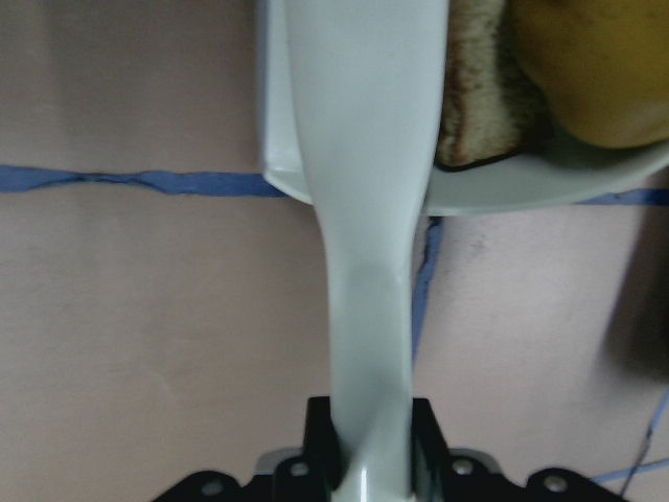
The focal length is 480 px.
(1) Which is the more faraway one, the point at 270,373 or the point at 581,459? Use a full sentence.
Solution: In this photo, of the point at 270,373 and the point at 581,459, the more distant one is the point at 581,459.
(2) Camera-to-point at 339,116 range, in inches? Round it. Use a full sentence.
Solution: From where the picture was taken, the point at 339,116 is about 5 in away.
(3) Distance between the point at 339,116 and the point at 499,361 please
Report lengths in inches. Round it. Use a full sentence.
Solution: Measured in 3D, the distance from the point at 339,116 to the point at 499,361 is 8 in.
